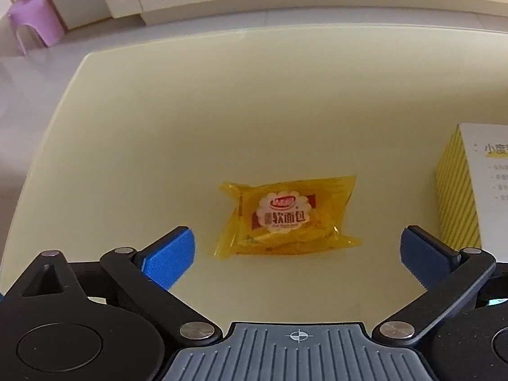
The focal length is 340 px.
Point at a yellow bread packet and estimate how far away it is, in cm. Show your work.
Pixel: (288, 216)
Opposite edges: (283, 182), (287, 254)
Apparent span = √((287 - 283)² + (254 - 182)²) = 72 px
Physical span ≈ 5.6 cm
Depth = focal length × physical span / apparent span = 340 × 5.6 / 72 = 26.4 cm
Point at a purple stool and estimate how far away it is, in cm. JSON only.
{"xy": [33, 11], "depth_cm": 103.6}
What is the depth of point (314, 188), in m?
0.26
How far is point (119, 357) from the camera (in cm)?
4.3
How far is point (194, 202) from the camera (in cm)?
29.5
